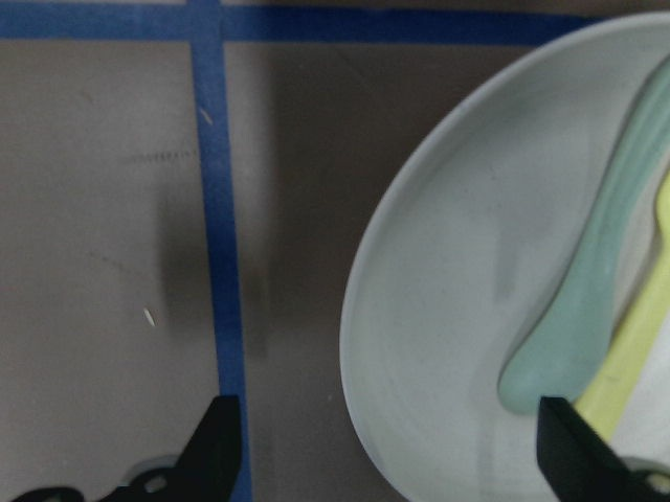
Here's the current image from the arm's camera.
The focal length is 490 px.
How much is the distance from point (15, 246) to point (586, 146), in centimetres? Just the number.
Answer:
21.5
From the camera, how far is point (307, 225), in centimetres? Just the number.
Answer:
18.5
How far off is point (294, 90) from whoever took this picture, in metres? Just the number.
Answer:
0.167
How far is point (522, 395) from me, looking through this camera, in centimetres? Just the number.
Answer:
21.7
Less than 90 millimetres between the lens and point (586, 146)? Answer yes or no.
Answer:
no
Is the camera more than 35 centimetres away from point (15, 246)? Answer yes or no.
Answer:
no
